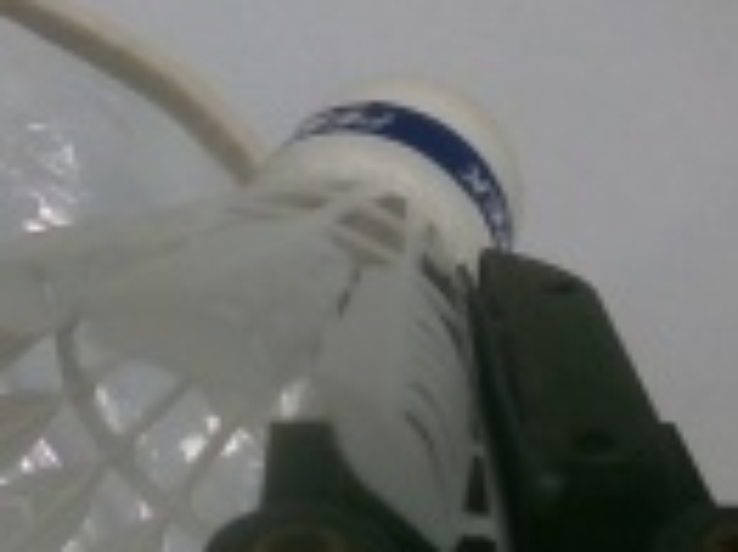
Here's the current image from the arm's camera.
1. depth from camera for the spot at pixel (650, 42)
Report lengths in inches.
It's roughly 18in from the lens.
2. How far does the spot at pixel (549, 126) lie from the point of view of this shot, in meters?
I'd say 0.43m.
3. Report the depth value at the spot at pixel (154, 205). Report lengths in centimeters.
Around 38cm.
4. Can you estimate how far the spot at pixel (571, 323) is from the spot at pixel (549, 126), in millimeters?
Roughly 332mm.
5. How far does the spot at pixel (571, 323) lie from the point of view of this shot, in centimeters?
Its depth is about 10cm.
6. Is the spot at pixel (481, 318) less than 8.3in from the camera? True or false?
True.
